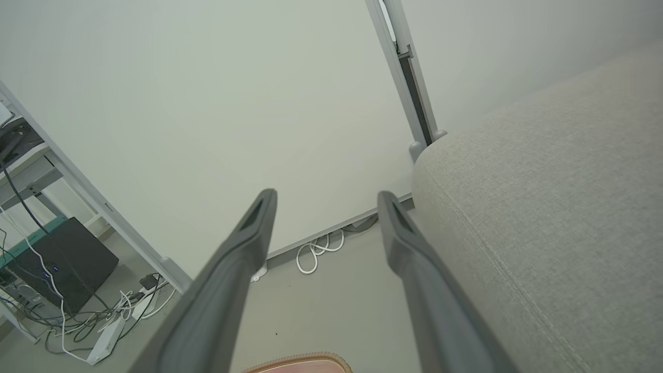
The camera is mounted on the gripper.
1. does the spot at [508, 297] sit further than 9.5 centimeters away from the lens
Yes.
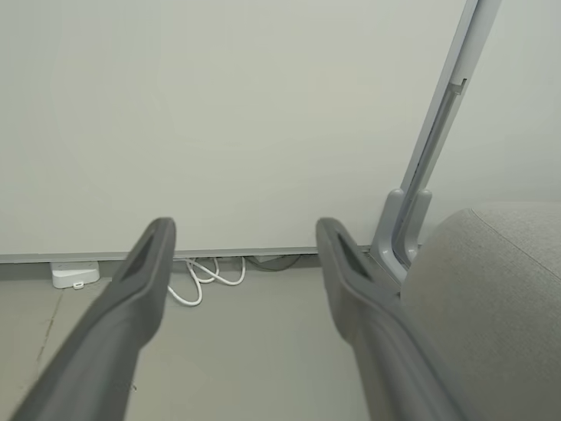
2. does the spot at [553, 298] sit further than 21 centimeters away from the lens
Yes.
